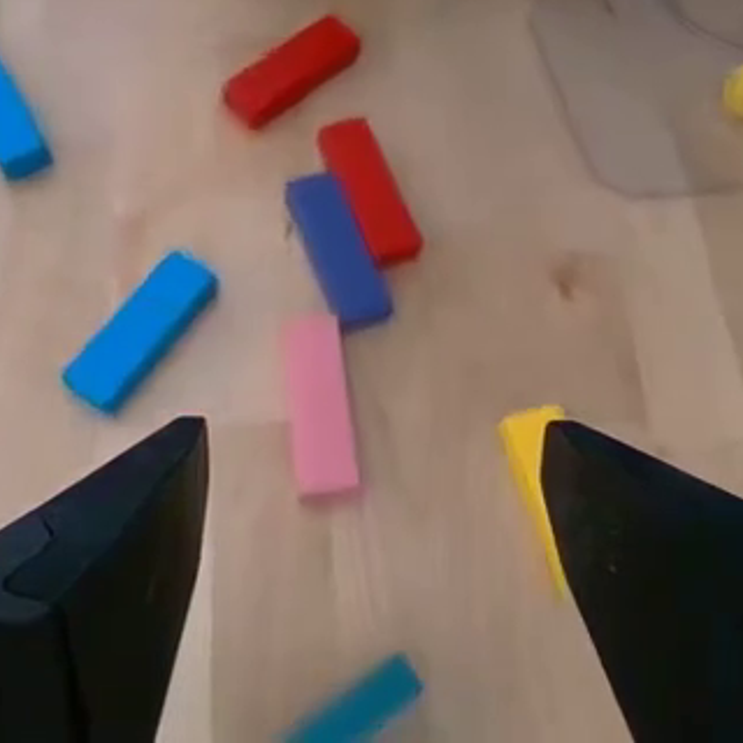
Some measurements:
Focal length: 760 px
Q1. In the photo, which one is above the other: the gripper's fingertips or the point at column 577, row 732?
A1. The gripper's fingertips appear above the point at column 577, row 732 in the photo.

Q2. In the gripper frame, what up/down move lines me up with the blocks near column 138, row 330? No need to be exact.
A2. The TCP, moving up or down in the end effector's frame to center on the blocks near column 138, row 330, needs to go 51mm down.

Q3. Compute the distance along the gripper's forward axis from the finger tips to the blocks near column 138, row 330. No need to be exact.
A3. Along the tool axis, the blocks near column 138, row 330 sit beyond the tool tip by 197mm.

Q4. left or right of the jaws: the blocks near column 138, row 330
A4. To reach the blocks near column 138, row 330, the hand has to go left.

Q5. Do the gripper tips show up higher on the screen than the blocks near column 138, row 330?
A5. No.

